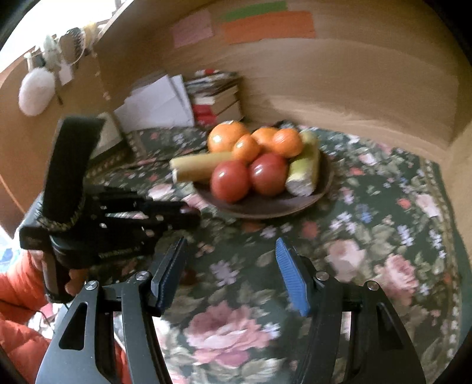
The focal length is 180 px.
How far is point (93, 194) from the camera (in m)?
0.149
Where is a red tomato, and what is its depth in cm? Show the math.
Location: (230, 183)
Opposite edges: (225, 161), (233, 202)
Size in pixels = sqrt((233 - 225)**2 + (202 - 161)**2) = 42 px
Physical size ~ 4.6 cm
Distance from the camera = focal length * physical size / size in pixels = 180 * 4.6 / 42 = 19.7 cm
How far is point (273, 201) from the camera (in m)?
0.207
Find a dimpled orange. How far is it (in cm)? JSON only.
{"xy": [223, 136], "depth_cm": 25.0}
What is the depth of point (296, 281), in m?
0.077
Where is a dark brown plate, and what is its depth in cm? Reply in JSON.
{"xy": [254, 206], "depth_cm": 20.6}
